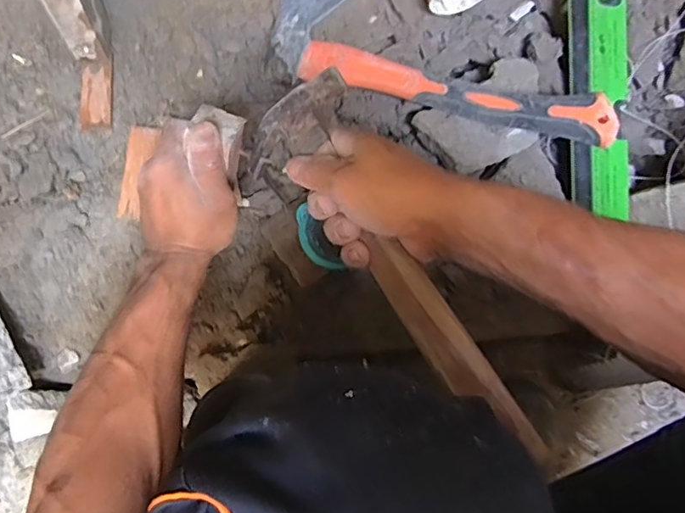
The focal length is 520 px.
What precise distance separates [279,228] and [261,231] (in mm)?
27

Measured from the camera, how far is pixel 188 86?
0.62m

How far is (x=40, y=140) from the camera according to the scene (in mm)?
563

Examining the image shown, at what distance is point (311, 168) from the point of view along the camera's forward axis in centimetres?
38.9

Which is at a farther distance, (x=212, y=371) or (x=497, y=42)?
(x=497, y=42)

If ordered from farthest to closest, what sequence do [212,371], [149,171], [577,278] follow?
[212,371] → [149,171] → [577,278]

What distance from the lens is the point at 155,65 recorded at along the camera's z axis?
2.014ft

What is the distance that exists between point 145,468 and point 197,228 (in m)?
0.18

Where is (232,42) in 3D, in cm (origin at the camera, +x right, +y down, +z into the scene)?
(-14.0, -26.7, 62.5)

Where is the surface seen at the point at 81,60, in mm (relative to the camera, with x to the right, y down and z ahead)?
(-326, -244, 590)

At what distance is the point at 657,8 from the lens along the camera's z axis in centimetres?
70.0

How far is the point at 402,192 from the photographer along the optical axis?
0.35 metres

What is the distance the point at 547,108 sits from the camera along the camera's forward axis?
0.57 meters

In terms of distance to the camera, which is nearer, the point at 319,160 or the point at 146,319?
the point at 146,319

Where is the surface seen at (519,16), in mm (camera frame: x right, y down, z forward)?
(203, -289, 664)

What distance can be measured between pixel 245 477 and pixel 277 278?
388 mm

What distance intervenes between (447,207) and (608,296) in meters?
0.10

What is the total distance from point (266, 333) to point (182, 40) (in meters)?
0.38

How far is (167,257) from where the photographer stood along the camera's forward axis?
39.5 centimetres

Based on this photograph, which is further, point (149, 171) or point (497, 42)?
point (497, 42)

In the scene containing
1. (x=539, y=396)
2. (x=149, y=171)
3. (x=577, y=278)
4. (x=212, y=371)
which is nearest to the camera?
(x=577, y=278)

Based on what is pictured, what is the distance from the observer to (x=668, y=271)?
323 millimetres

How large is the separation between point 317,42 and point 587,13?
11.36 inches
